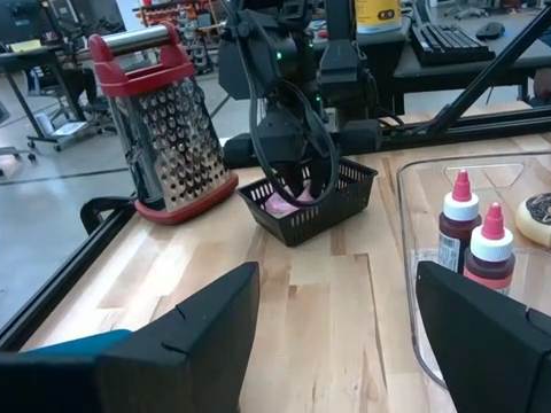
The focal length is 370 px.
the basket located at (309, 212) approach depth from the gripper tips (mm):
318
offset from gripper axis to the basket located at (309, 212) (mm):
8 to the left, then 99 down
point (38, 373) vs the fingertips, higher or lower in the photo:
lower
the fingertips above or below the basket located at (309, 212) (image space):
below
